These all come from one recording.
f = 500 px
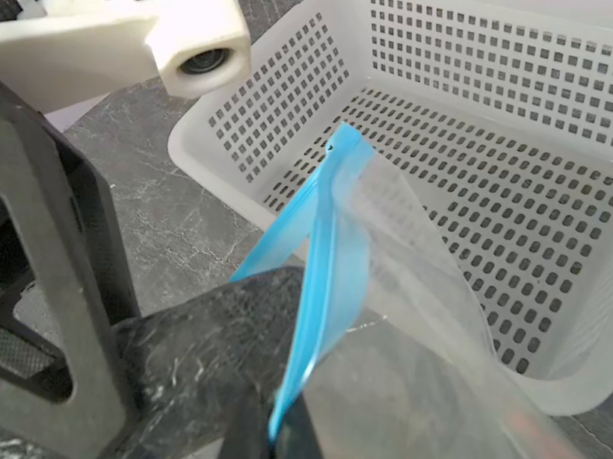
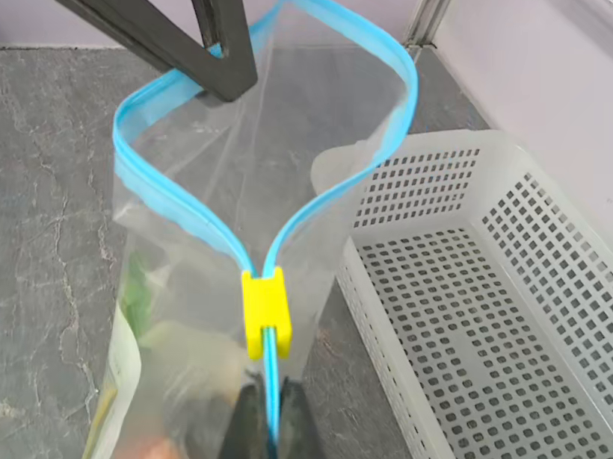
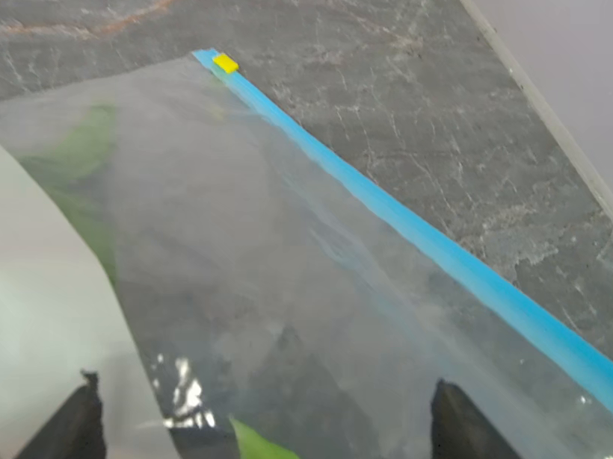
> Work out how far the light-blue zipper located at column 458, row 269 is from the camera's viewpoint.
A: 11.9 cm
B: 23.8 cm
B
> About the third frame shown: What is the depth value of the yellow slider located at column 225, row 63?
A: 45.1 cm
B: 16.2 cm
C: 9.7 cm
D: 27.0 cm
D
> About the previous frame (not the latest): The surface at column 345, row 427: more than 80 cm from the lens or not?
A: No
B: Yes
A
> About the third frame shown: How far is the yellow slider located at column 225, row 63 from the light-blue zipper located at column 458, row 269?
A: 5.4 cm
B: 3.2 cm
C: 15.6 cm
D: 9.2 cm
C
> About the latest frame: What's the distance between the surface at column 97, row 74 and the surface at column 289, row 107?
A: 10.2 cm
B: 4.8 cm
A
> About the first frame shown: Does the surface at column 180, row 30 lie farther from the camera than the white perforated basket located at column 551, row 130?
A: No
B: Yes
A
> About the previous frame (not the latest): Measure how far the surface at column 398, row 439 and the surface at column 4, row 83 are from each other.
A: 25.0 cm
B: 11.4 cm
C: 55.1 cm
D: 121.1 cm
C
